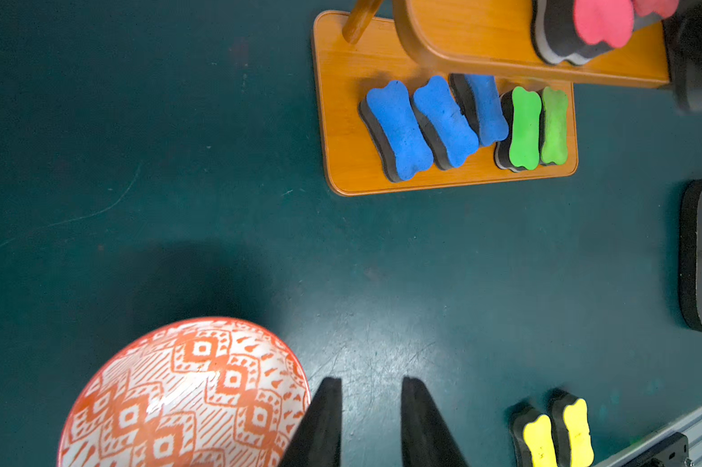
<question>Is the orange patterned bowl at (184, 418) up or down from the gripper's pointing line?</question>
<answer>Down</answer>
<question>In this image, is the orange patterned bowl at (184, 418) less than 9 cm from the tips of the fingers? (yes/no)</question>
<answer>No</answer>
